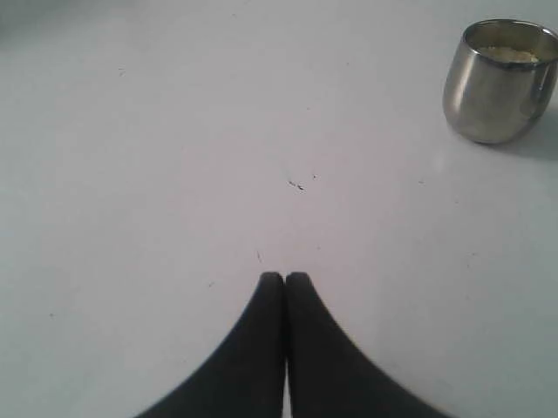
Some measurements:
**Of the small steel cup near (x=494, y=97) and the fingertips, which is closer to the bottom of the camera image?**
the fingertips

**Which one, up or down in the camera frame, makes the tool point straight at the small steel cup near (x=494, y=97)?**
up

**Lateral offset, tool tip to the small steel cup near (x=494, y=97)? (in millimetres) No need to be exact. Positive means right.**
+149

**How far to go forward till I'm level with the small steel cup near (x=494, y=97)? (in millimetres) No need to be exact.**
202

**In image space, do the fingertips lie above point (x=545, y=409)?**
yes

